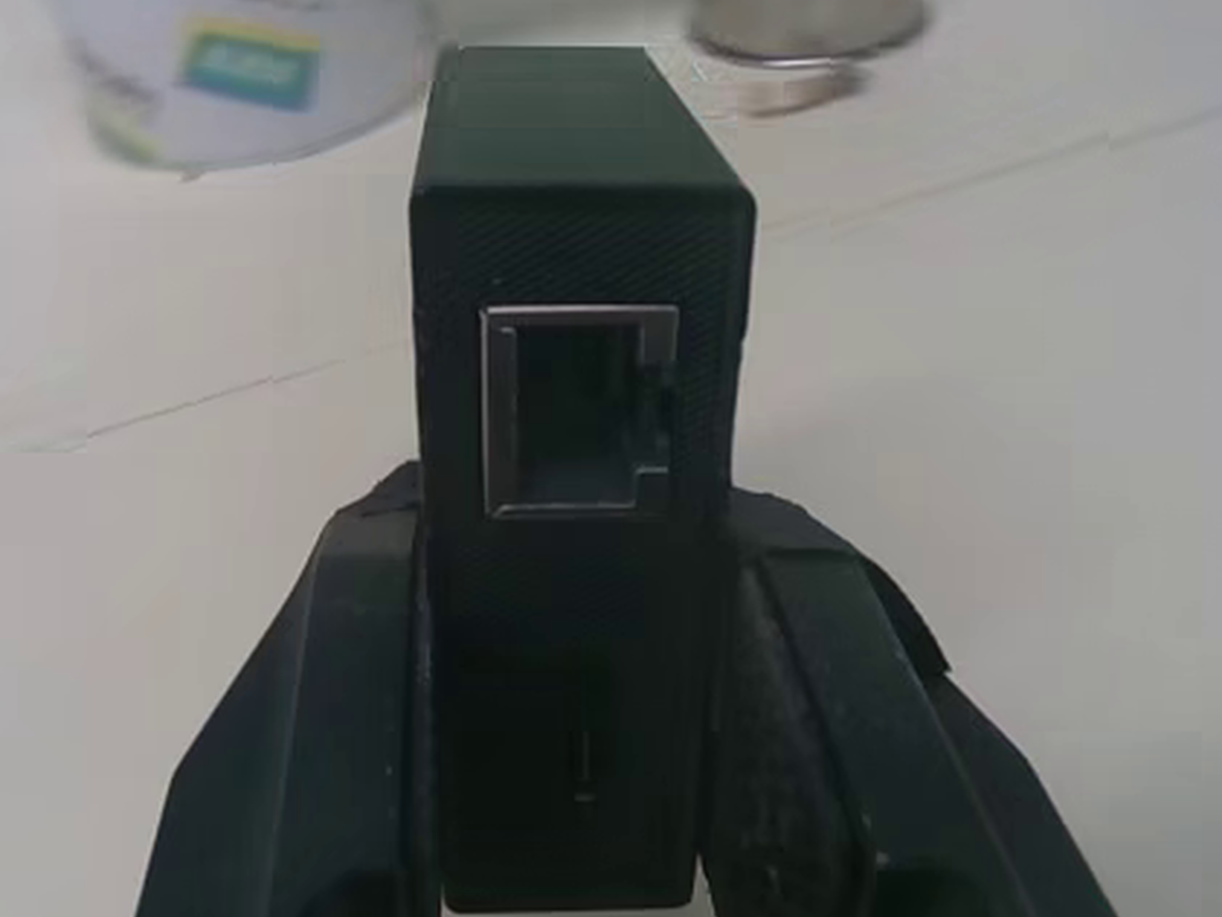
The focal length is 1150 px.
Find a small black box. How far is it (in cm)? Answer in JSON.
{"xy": [581, 552], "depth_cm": 7.6}
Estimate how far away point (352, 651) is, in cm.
6.9
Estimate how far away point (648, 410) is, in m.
0.074
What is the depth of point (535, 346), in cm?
7.4
